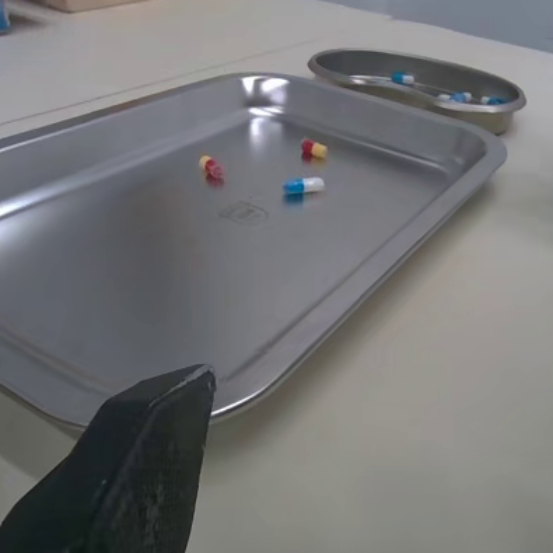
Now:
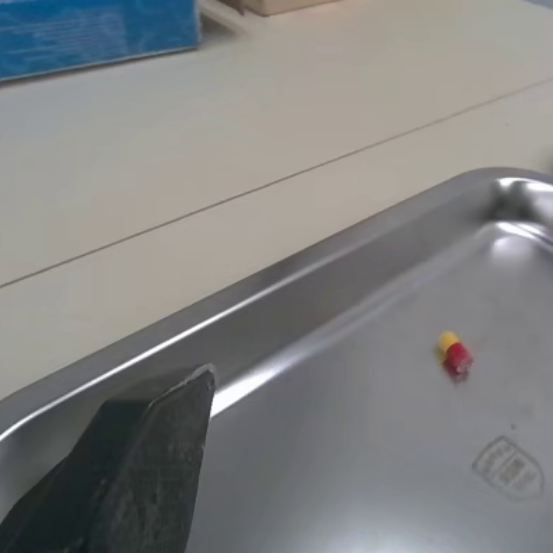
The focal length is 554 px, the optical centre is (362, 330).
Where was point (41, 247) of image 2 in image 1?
out of view
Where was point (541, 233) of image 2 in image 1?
[282, 111]
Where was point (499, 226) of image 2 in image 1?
[252, 110]
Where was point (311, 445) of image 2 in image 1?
[105, 212]
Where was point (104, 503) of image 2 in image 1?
on the gripper
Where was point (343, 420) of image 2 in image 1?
[128, 201]
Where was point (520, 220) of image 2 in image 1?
[267, 106]
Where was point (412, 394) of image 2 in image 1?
[179, 189]
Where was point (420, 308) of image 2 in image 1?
[190, 153]
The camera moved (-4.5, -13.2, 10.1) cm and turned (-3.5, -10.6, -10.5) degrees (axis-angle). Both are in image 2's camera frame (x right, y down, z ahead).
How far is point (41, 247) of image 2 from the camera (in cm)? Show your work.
Same point in image 1: out of view, so can't triangulate
Depth by eye: about 24.5 cm
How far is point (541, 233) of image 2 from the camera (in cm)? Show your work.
Same point in image 1: (282, 111)
Lens distortion: small
Without the rotation = (282, 111) rotated by (3.5, 10.6, 10.5) degrees = (429, 70)
Parallax in y = 70 - 233 = -163 px
Pixels from centre = 70 - 330 = -260 px
Depth = (focal length * move down - pixels from centre * move ahead) / parallax = (554 * (-13.2) - (-260) * 10.1) / (-163) = (-7312.8 - (-2626)) / (-163) = -4686.8 / (-163) = 28.8 cm
